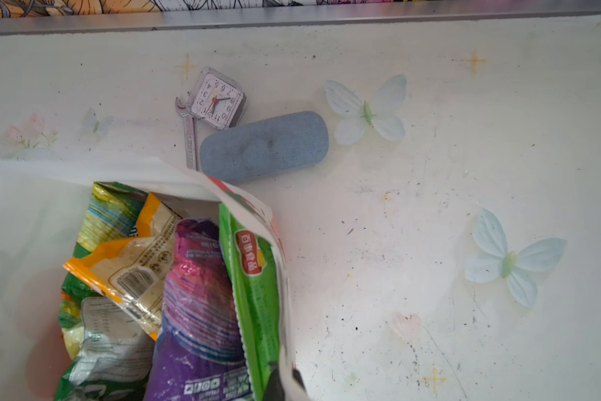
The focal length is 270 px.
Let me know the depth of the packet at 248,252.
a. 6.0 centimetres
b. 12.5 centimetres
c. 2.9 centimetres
b.
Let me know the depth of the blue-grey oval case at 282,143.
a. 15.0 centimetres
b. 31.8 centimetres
b.
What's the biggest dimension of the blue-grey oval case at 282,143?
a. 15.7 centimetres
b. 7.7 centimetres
a.
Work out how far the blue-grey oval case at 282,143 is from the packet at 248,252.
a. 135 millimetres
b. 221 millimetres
b.
